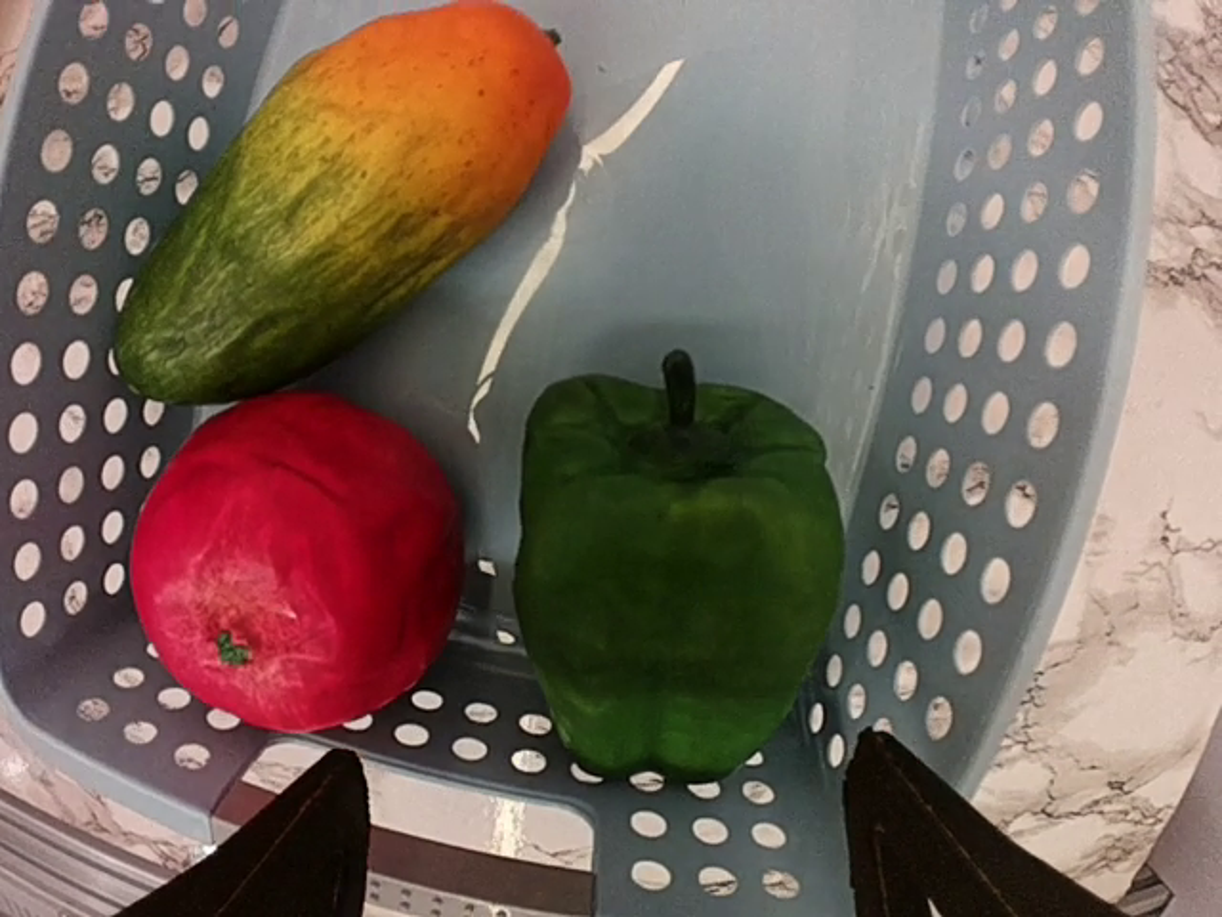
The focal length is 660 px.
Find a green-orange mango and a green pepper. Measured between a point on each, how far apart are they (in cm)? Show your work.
Green-orange mango: pixel (335, 191), depth ≈ 10.5 cm
Green pepper: pixel (678, 574), depth ≈ 11.0 cm
Gap in the image plane ≈ 9.0 cm
Depth gap = 11.0 − 10.5 = 0.5 cm
Distance = √(gap in the image plane² + depth gap²) = √(9.0² + 0.5²) = 9.0 cm
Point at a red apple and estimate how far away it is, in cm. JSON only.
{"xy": [296, 560], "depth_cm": 10.7}
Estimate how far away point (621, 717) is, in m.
0.123
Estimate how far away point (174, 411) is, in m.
0.158
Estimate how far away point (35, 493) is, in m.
0.109
